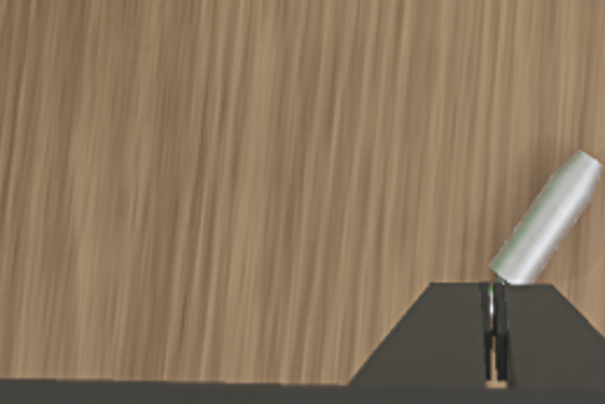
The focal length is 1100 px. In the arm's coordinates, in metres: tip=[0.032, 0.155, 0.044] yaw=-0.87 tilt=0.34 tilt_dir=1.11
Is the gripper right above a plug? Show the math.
Plug: pixel (547, 220)
Going straight down, the gripper lands at: (527, 280)
Gap right in the image ≈ 0.004 m
Gap up in the image ≈ 0.012 m
Image right, in the arm's axes = (cos(yaw), sin(yaw)) = (cos(-0.87), sin(-0.87)) = (0.645, -0.764)
Image up, in the arm's axes = (-sin(yaw), cos(yaw)) = (0.764, 0.645)
Move = gap right × image right + gap up × image up = 0.004 × (0.645, -0.764) + 0.012 × (0.764, 0.645) = (0.012, 0.005) m
New position = tip + move = (0.032, 0.155) + (0.012, 0.005) = (0.044, 0.160) m
Distance to move = √(0.012² + 0.005²) = 0.013 m
Lined up (within 0.02 m)? 0.013 < 0.02, so yes
